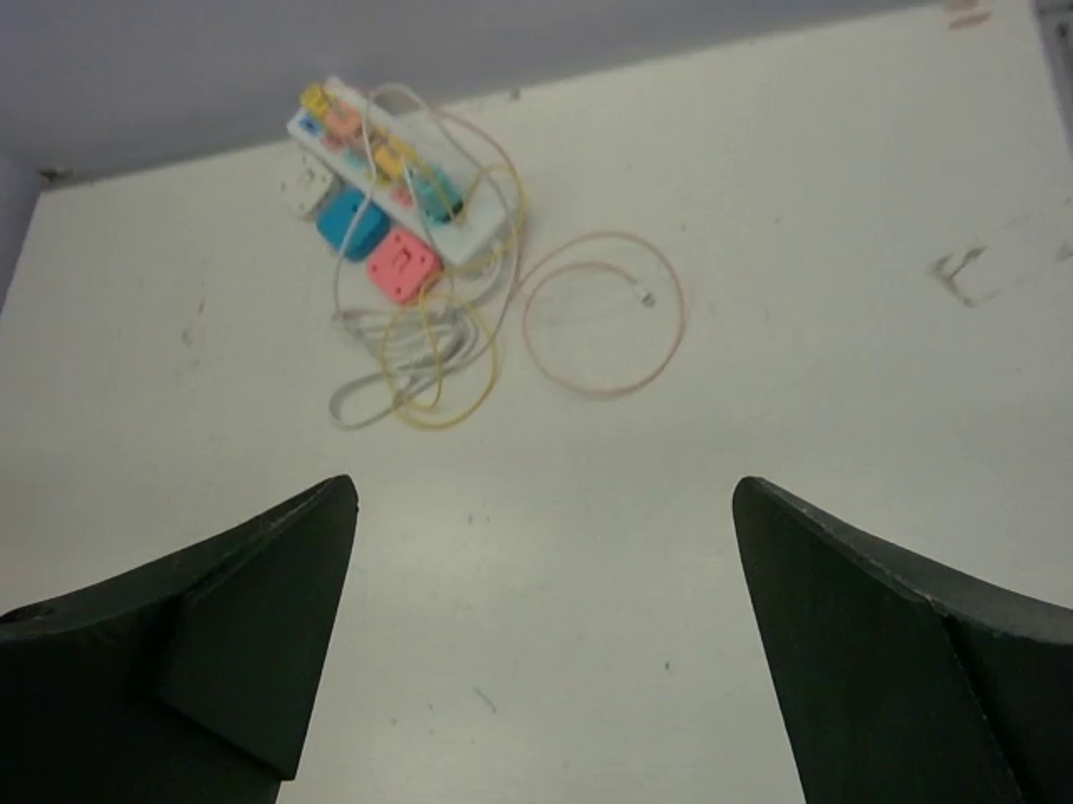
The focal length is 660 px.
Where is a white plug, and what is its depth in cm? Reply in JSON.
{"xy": [307, 183], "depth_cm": 67.8}
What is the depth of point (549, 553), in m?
0.501
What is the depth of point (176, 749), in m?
0.079
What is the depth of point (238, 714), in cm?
9.4
